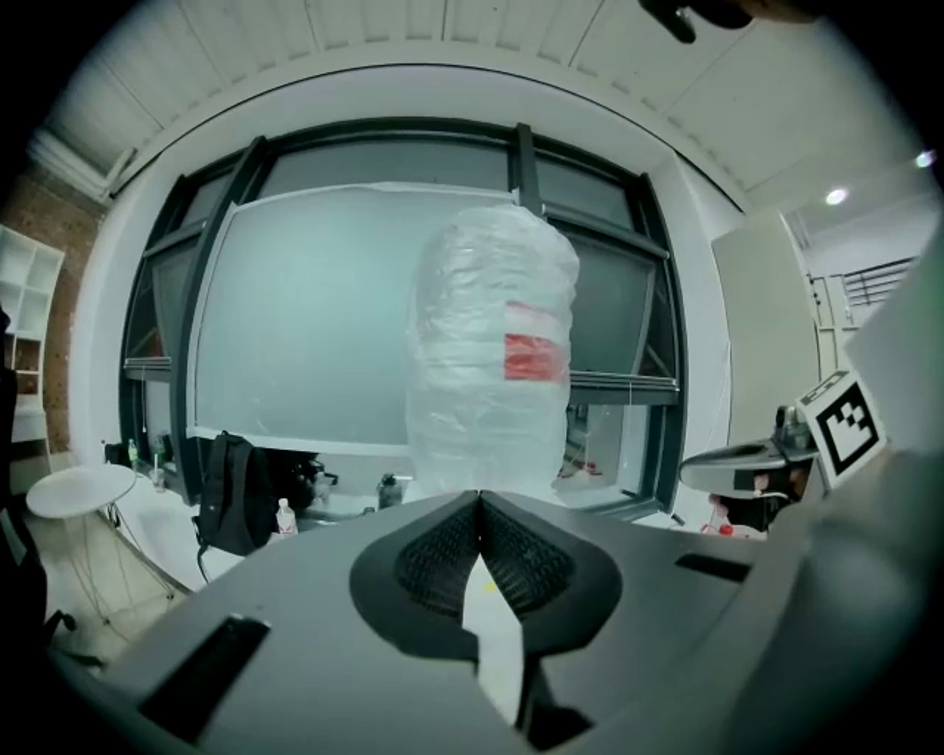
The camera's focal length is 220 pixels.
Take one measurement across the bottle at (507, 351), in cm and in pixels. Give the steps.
Actual size ~ 23.3 cm
Opposite edges: (409, 344), (569, 356)
Size in pixels = sqrt((569 - 409)**2 + (356 - 344)**2) = 160 px
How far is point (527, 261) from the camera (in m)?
0.263
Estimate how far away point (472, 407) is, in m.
0.254
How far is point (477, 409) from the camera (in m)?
0.252
